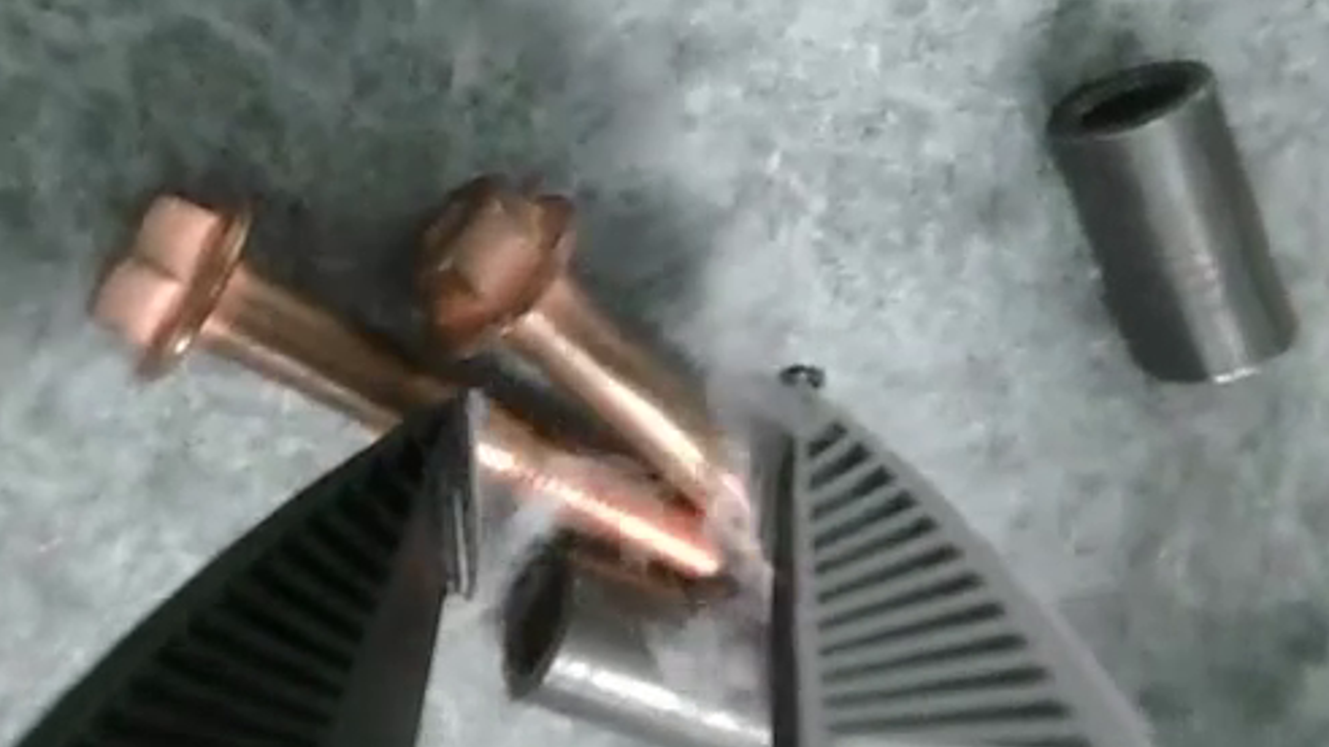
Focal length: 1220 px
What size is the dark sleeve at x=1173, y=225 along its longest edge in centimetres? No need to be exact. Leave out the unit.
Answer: 4
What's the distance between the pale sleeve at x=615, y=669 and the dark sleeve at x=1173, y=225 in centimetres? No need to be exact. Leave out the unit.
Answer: 8
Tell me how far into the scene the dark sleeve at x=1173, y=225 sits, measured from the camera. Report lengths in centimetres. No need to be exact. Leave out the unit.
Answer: 13
